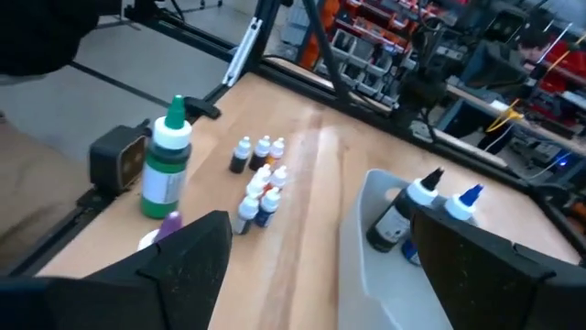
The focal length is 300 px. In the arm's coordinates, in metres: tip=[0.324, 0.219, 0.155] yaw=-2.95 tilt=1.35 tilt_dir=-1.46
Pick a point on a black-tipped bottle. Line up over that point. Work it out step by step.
Black-tipped bottle: at (387, 230)
Spot straight below the gripper: below the picture
Error right in the picture ~ 0.141 m
Error up in the picture ~ 0.157 m
Picture right, in the arm's axes = (cos(yaw), sin(yaw)) = (cos(-2.95), sin(-2.95)) = (-0.982, -0.190)
Picture up, in the arm's axes = (-sin(yaw), cos(yaw)) = (0.190, -0.982)
Move = error right * picture right + error up * picture up = 0.141 * (-0.982, -0.190) + 0.157 * (0.190, -0.982) = (-0.109, -0.181) m
New position = tip + move = (0.324, 0.219) + (-0.109, -0.181) = (0.215, 0.038) m
Length of the move = sqrt((-0.109)**2 + (-0.181)**2) = 0.211 m
Already lined up (within 0.02 m)? 0.211 >= 0.02, so no
